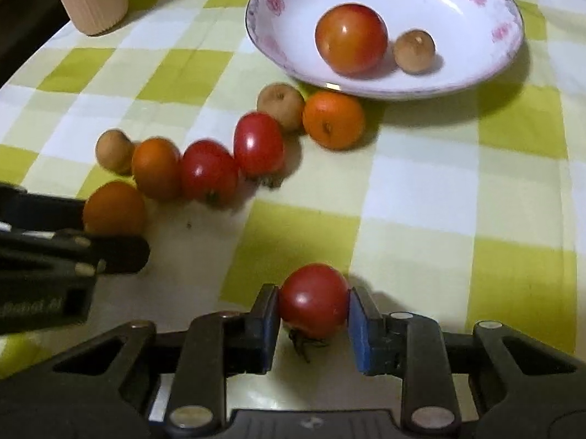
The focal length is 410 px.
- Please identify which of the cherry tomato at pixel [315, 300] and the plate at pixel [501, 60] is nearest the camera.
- The cherry tomato
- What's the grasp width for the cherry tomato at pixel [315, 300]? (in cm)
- 2.7 centimeters
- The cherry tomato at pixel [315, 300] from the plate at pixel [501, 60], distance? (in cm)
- 17.5 centimeters
